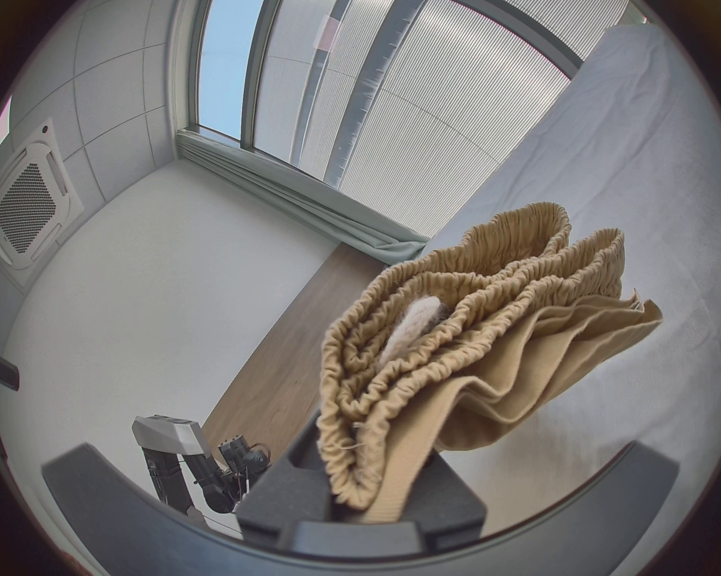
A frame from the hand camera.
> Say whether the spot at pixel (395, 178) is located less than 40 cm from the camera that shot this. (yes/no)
no
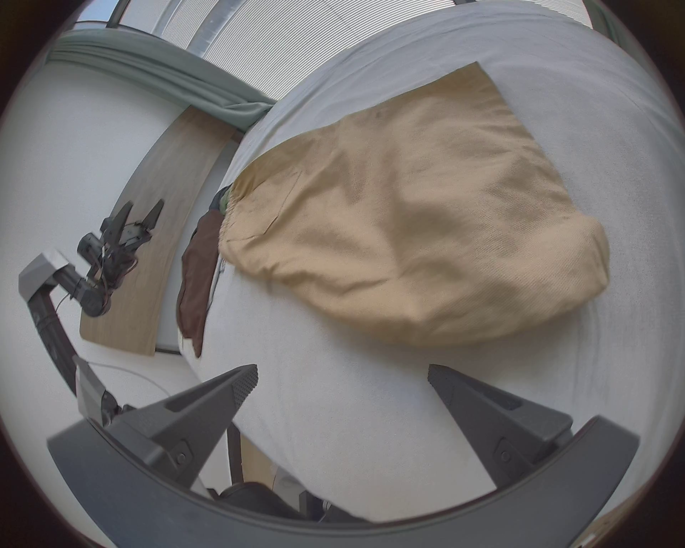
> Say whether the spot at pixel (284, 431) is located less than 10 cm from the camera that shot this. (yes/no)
no
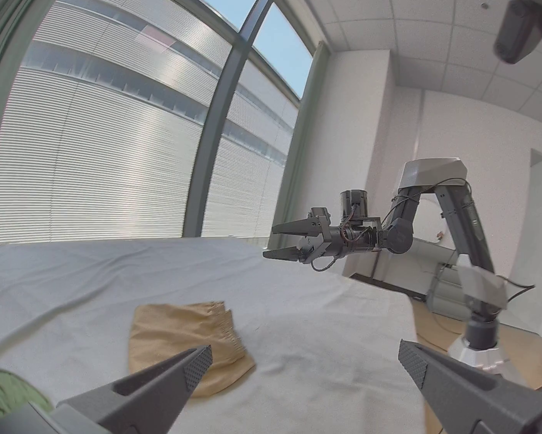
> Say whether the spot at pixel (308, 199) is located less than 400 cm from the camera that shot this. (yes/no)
yes
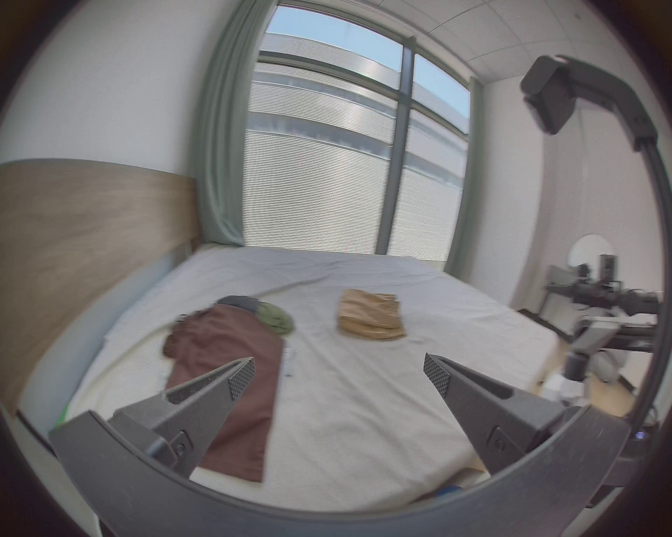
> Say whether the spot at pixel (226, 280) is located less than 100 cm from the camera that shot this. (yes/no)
yes
